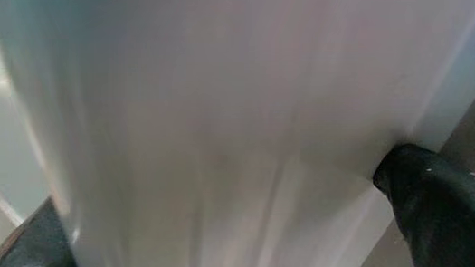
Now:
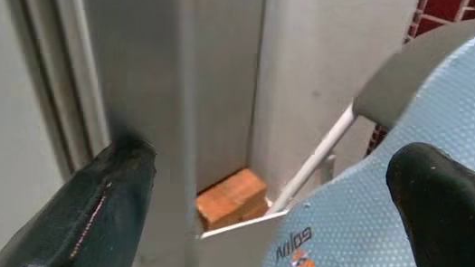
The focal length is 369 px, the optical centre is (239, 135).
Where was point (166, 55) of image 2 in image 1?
moved
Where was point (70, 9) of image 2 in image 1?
moved
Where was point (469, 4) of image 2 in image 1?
out of view
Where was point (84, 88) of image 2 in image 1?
moved
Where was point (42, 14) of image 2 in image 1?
moved
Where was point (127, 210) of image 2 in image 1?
on the gripper
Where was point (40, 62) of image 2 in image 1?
moved
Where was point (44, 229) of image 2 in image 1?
on the gripper
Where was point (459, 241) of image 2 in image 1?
on the gripper
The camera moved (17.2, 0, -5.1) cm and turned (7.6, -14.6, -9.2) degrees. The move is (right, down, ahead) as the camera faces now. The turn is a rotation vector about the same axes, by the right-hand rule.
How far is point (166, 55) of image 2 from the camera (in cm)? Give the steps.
In image 1: it moved, so can't triangulate
Depth by eye ≈ 9.5 cm
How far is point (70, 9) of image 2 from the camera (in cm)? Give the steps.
In image 1: it moved, so can't triangulate
Depth by eye ≈ 7.7 cm
